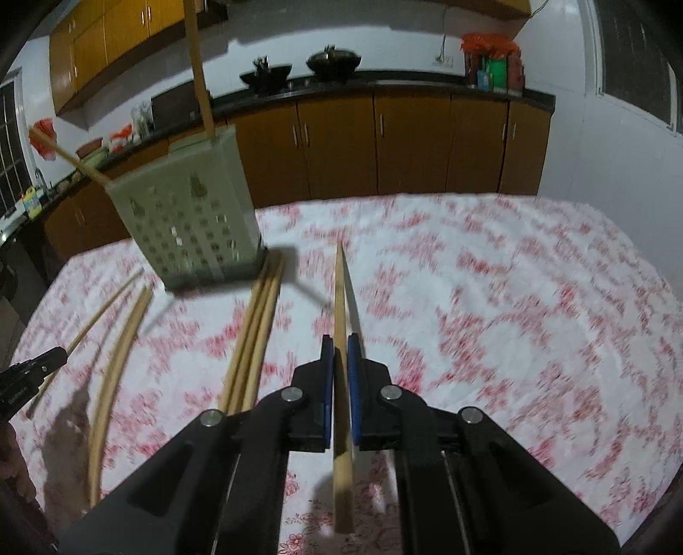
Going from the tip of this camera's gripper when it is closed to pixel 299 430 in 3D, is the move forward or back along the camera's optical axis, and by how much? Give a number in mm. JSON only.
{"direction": "back", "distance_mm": 66}

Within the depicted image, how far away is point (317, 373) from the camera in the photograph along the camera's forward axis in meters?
0.086

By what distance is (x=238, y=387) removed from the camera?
0.173m

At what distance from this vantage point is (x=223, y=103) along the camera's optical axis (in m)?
1.434

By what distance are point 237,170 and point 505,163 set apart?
1668 mm

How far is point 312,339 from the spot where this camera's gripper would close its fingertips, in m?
0.080

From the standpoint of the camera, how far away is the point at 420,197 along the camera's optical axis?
1.204 feet

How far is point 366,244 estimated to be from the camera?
291mm

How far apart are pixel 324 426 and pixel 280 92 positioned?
1.513 m

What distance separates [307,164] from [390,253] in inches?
47.69

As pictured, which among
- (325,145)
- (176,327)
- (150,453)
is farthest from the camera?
(325,145)

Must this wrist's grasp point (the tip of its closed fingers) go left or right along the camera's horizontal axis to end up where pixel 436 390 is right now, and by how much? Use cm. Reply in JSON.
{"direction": "right", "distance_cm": 6.6}

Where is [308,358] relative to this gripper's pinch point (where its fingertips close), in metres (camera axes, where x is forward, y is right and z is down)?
(0.062, -0.024, 0.024)

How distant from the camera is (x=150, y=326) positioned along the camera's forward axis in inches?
8.87

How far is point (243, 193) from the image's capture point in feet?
0.729

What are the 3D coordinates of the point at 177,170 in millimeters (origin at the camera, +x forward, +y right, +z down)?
(171, -132, -88)

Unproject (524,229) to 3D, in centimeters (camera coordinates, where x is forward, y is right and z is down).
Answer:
(29.5, 25.7, -6.9)

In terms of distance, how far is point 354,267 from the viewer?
0.867 ft

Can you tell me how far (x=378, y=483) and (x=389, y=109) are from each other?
141.7 cm

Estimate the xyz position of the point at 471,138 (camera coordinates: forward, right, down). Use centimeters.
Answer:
(119.5, 74.2, -79.4)

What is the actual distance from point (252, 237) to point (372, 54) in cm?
184.7

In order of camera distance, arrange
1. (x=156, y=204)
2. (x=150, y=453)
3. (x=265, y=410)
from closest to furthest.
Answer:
(x=265, y=410)
(x=150, y=453)
(x=156, y=204)

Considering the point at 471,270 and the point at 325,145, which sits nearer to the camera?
the point at 471,270

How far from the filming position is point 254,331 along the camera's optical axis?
0.684 feet

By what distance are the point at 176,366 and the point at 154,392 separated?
0.034 m

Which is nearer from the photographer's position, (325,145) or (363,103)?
(363,103)
